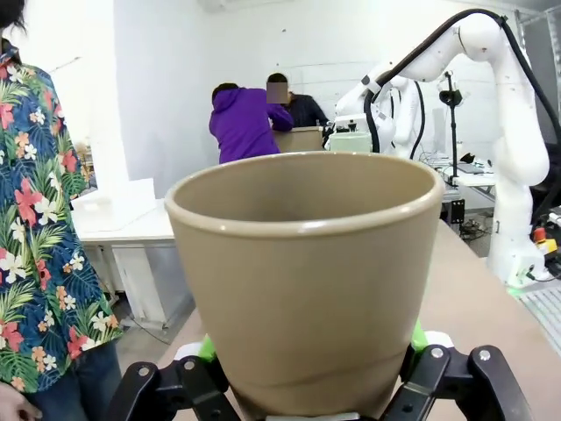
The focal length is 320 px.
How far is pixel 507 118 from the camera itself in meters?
0.61

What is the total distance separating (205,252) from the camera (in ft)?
0.22

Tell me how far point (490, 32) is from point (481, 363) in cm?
70.3

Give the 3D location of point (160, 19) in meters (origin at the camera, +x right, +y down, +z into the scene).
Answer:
(-0.944, -1.535, 2.031)

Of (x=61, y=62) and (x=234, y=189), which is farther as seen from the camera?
(x=61, y=62)

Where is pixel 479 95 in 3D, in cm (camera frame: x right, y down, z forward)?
(227.0, -138.8, 297.6)

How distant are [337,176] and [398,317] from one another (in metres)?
0.06

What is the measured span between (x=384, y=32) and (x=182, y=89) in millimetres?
2255

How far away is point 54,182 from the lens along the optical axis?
1.649 feet

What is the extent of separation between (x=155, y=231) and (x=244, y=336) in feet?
3.75

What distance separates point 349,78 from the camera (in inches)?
126.41

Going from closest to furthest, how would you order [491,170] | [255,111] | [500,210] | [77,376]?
[77,376] < [500,210] < [255,111] < [491,170]

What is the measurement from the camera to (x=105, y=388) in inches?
24.13

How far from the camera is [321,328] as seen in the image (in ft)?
0.22

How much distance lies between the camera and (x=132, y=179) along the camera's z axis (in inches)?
70.57

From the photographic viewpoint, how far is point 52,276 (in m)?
0.48

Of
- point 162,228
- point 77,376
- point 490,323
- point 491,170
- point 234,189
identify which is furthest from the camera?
point 491,170

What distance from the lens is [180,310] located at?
7.442 ft

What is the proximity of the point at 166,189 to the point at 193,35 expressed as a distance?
5.354 feet

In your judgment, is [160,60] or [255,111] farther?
[160,60]

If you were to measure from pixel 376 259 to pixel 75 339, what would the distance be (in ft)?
2.16

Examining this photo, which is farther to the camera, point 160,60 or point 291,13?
point 291,13

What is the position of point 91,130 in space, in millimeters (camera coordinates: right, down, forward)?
(-1193, -539, 1703)
